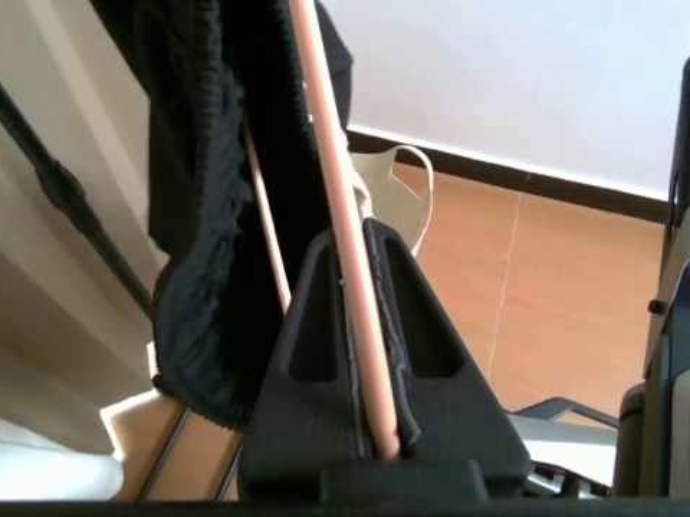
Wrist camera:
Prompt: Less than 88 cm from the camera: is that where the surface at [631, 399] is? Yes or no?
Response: Yes

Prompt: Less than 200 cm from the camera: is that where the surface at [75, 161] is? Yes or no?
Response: Yes

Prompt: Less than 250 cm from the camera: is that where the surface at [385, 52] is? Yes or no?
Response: Yes

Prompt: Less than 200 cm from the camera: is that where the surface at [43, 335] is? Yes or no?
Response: Yes

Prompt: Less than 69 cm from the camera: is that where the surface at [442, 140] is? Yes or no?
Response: No

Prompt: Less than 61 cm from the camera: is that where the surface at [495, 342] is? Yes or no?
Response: No

